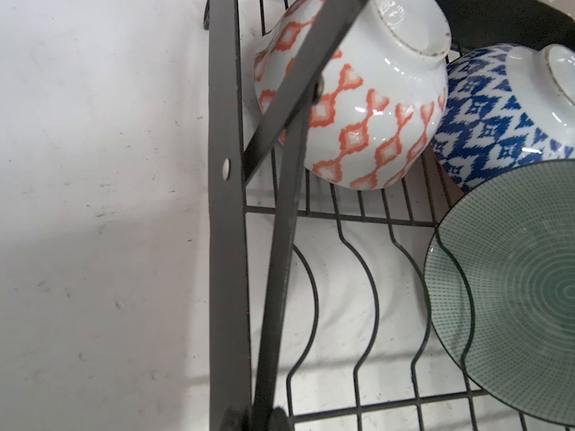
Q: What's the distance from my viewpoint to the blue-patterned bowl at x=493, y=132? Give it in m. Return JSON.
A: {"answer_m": 0.205}
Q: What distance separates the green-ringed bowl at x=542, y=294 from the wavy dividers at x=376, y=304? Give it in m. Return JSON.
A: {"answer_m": 0.080}
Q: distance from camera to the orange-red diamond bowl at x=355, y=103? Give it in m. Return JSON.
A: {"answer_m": 0.158}
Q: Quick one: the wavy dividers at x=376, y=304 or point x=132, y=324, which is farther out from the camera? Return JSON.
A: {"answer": "wavy dividers at x=376, y=304"}
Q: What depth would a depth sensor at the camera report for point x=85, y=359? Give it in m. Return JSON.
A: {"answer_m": 0.124}
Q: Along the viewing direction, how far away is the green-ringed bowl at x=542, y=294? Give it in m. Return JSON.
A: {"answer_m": 0.180}
